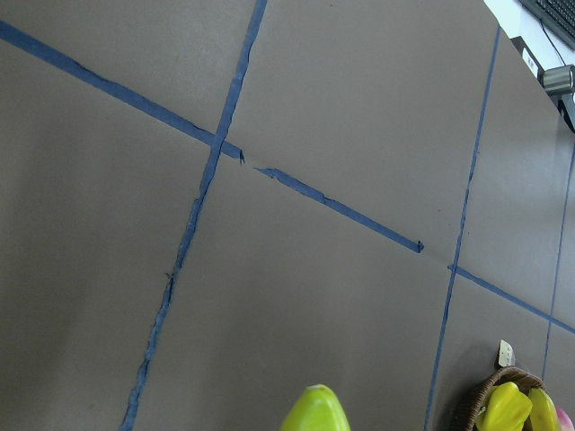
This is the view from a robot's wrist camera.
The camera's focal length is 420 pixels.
Q: What's the z-distance of the spot at pixel [189, 338] from the camera?
A: ~32.0 cm
Q: Which one is less deep in the scene, the spot at pixel [556, 323] or the spot at pixel [278, 359]?
A: the spot at pixel [278, 359]
Q: What's the z-distance of the spot at pixel [572, 42] from the camera?
A: ~117.4 cm
Q: Need depth of the spot at pixel [503, 122] from the camera.
A: ~66.8 cm
Q: If I'm looking through this camera, how far away is the spot at pixel [420, 153]?
A: ~51.7 cm
Q: How far away from the viewer does the spot at pixel [294, 258] sit?
A: ~38.8 cm
Q: Using depth, how far is the spot at pixel [278, 359] from the spot at pixel [503, 122]?
A: ~53.6 cm
